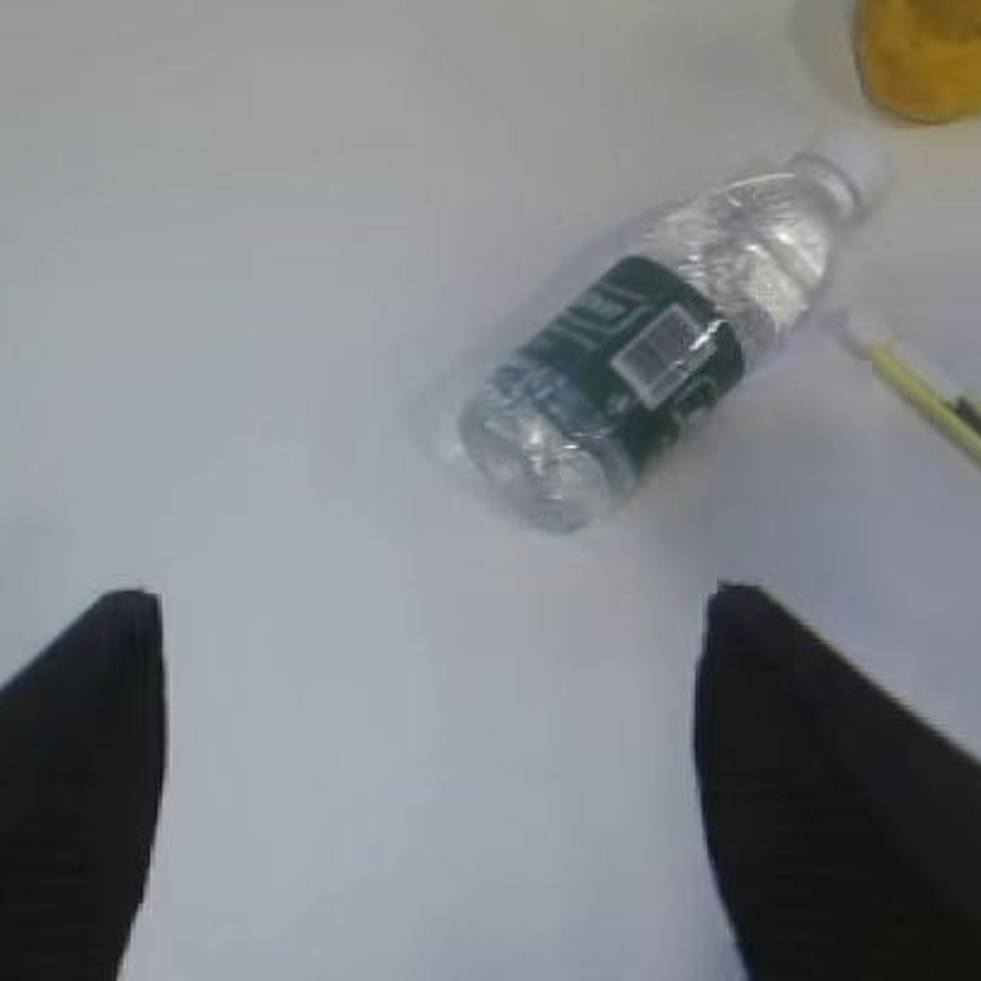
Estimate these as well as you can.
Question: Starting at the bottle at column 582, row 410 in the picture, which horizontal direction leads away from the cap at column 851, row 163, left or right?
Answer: left

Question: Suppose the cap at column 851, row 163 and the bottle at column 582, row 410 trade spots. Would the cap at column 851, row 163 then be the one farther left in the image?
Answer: yes

